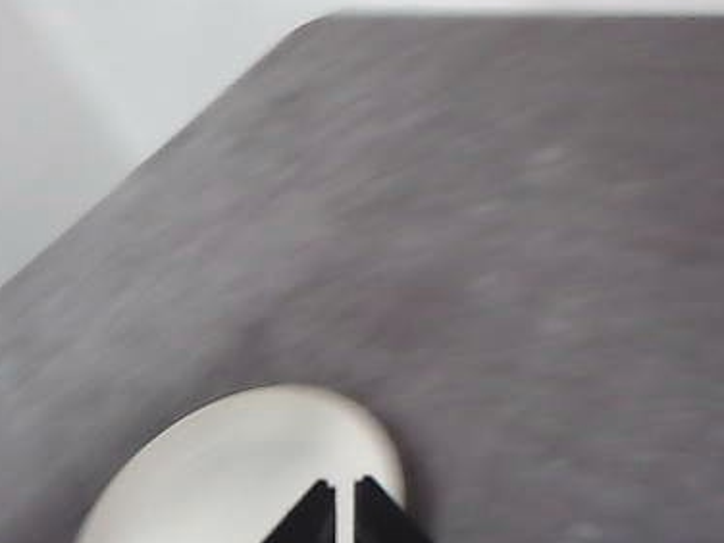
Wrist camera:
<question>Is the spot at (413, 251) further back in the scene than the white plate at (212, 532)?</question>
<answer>yep</answer>
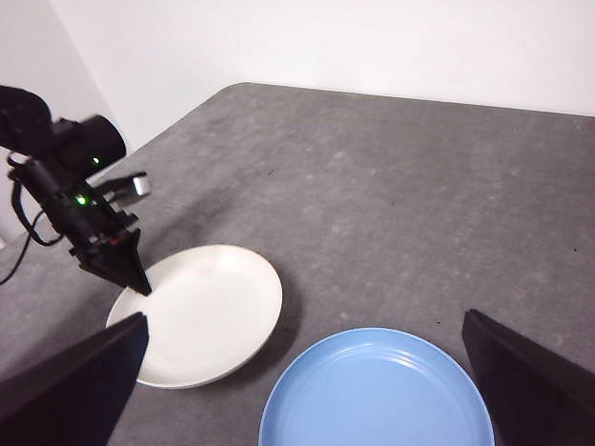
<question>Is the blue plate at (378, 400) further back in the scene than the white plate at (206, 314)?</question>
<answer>nope</answer>
